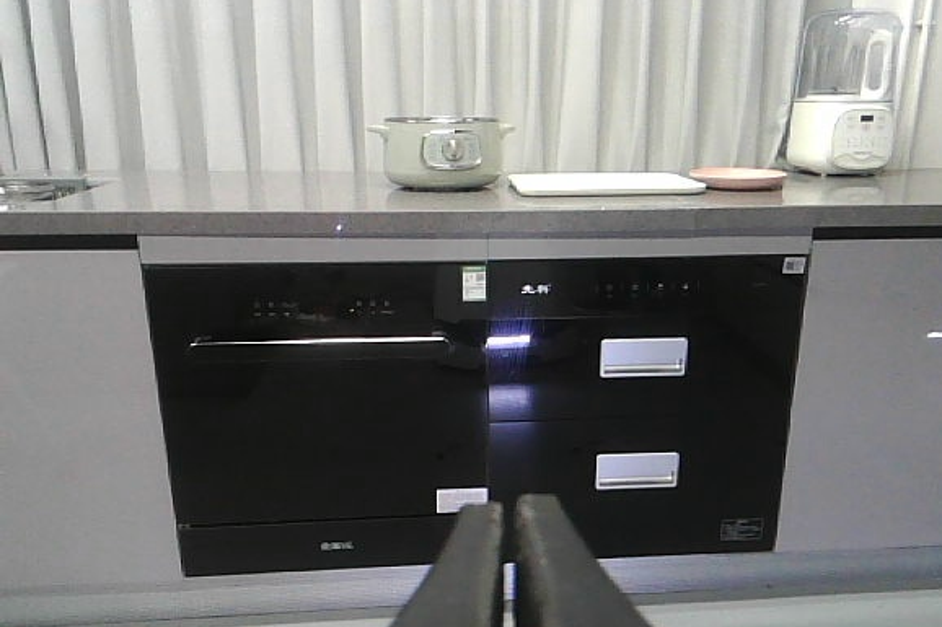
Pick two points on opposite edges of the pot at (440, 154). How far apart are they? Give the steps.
Real size ≈ 13.6 cm
Opposite edges: (440, 118), (440, 189)
Apparent size = 189 − 118 = 71 px
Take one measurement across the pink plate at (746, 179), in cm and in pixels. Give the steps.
Real size ≈ 17.0 cm
Opposite edges: (696, 179), (783, 179)
Apparent size = 783 − 696 = 87 px
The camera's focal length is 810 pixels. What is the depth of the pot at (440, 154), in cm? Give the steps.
Distance = focal length × real size ÷ apparent size = 810 × 13.6 ÷ 71 = 155.2 cm
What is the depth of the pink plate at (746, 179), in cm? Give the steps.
Distance = focal length × real size ÷ apparent size = 810 × 17.0 ÷ 87 = 158.3 cm
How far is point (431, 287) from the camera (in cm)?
144.7
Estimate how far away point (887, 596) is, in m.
1.73
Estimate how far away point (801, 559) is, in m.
1.71
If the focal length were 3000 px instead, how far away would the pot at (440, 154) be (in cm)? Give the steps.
Distance = focal length × real size ÷ apparent size = 3000 × 13.6 ÷ 71 = 574.6 cm
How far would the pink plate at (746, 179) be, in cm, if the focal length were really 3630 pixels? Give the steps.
Distance = focal length × real size ÷ apparent size = 3630 × 17.0 ÷ 87 = 709.3 cm
